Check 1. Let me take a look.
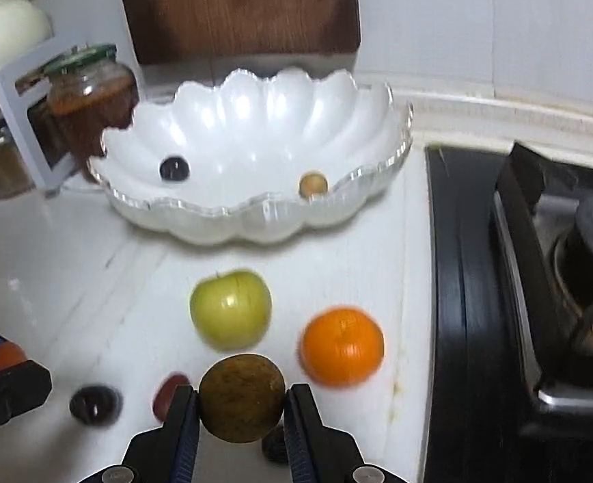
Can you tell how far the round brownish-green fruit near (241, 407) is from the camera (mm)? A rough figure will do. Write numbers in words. one hundred eight millimetres
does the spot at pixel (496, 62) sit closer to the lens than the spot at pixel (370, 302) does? no
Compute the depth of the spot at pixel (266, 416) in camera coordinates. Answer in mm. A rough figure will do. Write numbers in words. one hundred nine millimetres
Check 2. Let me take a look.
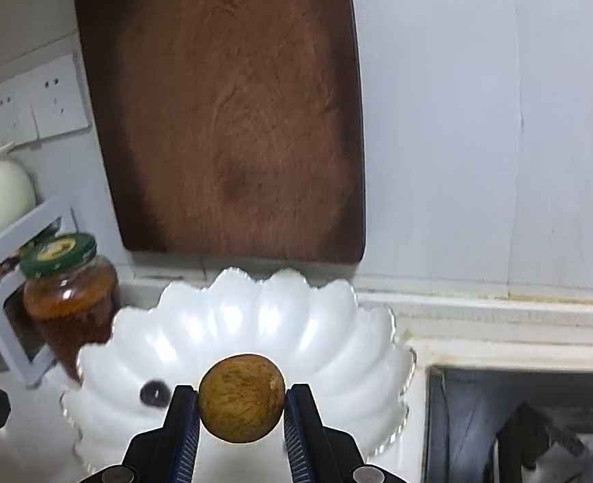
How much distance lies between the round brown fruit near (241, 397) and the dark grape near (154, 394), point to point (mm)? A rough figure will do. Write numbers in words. two hundred seventy-two millimetres
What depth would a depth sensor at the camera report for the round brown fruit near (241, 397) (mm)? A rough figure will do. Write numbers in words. one hundred ten millimetres
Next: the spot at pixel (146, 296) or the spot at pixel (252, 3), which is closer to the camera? the spot at pixel (252, 3)
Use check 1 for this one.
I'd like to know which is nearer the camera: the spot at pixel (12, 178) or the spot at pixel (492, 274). the spot at pixel (492, 274)
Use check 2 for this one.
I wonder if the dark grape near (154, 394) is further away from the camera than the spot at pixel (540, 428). yes
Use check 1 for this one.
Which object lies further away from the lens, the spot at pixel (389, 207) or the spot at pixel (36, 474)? the spot at pixel (389, 207)
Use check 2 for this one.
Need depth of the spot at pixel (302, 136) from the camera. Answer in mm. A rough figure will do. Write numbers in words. three hundred fifty-one millimetres
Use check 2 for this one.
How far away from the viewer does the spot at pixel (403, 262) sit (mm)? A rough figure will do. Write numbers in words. four hundred sixteen millimetres
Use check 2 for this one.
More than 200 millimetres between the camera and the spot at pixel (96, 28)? yes
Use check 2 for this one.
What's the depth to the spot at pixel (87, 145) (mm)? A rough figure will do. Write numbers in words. four hundred thirty-eight millimetres
